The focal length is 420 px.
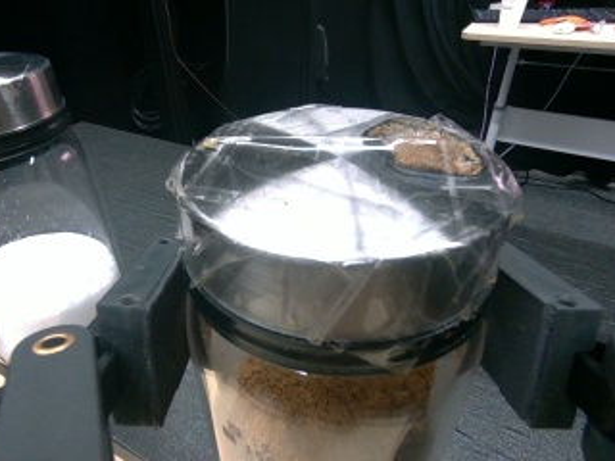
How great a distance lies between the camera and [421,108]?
6.095ft

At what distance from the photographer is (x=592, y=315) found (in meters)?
0.069

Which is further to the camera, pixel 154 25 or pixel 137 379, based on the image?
pixel 154 25

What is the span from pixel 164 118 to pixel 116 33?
32.2cm

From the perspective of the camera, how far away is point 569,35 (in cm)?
115.8

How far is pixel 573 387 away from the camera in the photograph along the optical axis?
71 mm

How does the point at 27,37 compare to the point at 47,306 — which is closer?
the point at 47,306

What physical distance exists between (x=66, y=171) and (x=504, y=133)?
5.913 ft

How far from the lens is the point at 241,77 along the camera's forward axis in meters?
1.812

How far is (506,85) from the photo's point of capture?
1.559 metres

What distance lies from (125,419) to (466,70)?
1.866 m

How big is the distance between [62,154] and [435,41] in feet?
5.861

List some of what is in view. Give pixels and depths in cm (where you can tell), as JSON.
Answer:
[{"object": "metal lid", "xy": [344, 216]}, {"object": "brown jar", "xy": [335, 317], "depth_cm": 6.1}]

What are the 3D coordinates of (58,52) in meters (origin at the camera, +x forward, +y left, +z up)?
(1.297, 0.799, 0.570)

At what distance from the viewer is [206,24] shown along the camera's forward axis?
1.676 m

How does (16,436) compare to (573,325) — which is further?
(573,325)

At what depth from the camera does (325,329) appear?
6.2 cm

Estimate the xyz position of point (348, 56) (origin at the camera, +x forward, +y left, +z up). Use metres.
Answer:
(1.804, -0.176, 0.748)
